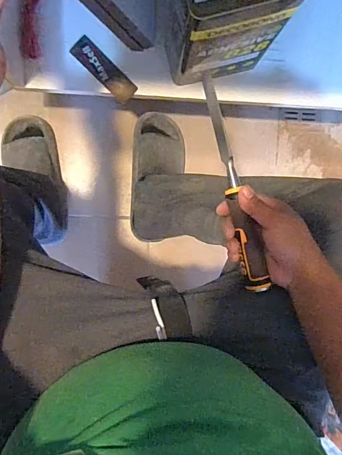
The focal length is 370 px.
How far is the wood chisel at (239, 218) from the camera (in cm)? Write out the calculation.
Edge pixels: (211, 77), (258, 293)
Actual size ≈ 27.5 cm
Size in the image = √((258 - 211)² + (293 - 77)²) = 221 px
Distance = focal length × actual size / size in the image = 370 × 27.5 / 221 = 46.0 cm
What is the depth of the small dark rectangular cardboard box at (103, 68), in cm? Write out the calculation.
Edge pixels: (76, 42), (131, 98)
Actual size ≈ 14.8 cm
Size in the image = √((131 - 76)² + (98 - 42)²) = 78 px
Distance = focal length × actual size / size in the image = 370 × 14.8 / 78 = 70.2 cm
